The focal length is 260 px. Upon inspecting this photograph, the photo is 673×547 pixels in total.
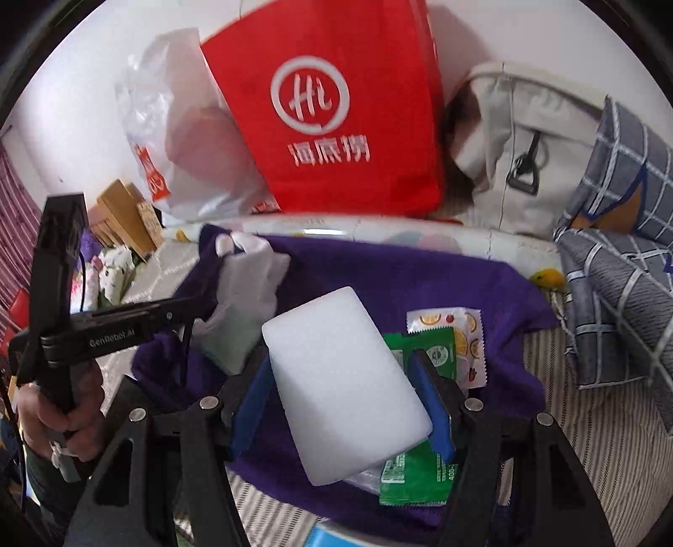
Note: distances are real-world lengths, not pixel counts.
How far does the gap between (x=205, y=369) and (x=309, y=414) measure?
18.5 centimetres

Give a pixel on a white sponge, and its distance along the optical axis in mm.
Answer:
(343, 379), 97 mm

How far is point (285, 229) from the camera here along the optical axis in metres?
0.271

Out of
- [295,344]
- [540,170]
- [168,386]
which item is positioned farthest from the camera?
[168,386]

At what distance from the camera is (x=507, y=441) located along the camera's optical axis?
58 mm

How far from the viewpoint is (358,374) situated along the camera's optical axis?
0.098m

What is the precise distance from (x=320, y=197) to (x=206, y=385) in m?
0.248

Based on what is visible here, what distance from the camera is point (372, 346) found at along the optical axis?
0.106 meters

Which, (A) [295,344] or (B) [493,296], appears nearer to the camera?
(A) [295,344]

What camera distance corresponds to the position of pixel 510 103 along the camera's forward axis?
5.81 inches

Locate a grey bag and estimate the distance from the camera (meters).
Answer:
[526, 139], 0.161 meters

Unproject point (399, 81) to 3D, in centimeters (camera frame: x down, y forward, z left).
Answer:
(-17.2, 16.4, -4.8)

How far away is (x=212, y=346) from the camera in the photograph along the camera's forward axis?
21.3cm

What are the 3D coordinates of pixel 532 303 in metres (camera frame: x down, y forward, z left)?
(0.013, 0.150, -0.137)

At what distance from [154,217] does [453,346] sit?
2.863ft

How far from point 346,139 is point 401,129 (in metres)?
0.057

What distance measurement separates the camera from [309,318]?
0.390ft

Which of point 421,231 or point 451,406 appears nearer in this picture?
point 451,406

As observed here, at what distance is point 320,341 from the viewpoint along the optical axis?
110 millimetres
